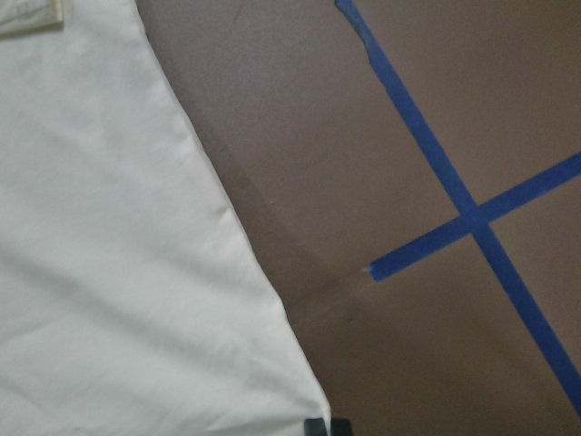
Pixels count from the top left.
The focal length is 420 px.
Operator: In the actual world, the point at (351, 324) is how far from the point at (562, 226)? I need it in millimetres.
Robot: 116 mm
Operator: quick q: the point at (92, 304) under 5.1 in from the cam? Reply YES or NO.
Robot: NO
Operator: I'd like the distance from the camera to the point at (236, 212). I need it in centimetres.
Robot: 21.8 cm
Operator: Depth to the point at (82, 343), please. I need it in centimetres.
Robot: 20.4 cm
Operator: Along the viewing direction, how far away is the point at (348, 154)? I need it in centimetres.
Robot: 22.1 cm
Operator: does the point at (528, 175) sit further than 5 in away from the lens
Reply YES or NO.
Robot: YES
